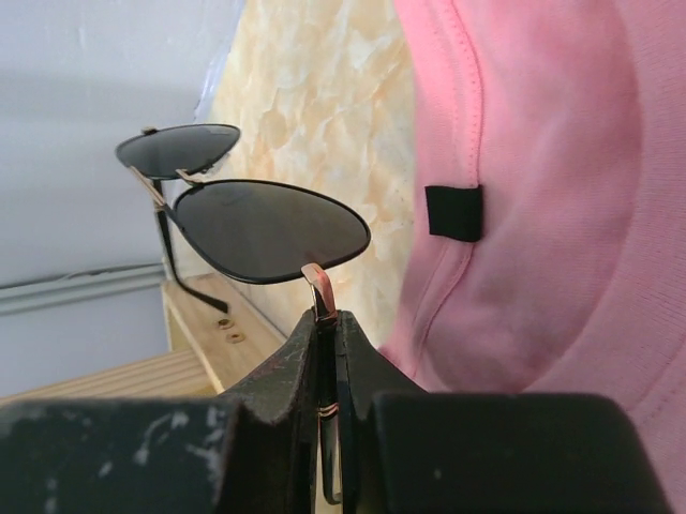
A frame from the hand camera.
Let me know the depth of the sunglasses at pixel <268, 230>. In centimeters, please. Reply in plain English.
Roughly 12.9 cm from the viewpoint.
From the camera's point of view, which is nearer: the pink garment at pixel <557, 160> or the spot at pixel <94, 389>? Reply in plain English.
Looks like the pink garment at pixel <557, 160>.
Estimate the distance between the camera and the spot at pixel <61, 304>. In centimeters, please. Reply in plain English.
The camera is 59.9 cm from the spot at pixel <61, 304>.
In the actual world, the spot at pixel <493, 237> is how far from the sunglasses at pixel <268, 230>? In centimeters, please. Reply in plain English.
My estimate is 6.5 cm.
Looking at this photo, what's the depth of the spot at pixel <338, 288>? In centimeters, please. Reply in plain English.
The camera is 21.4 cm from the spot at pixel <338, 288>.
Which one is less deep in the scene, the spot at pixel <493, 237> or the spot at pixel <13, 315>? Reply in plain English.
The spot at pixel <493, 237>, it seems.
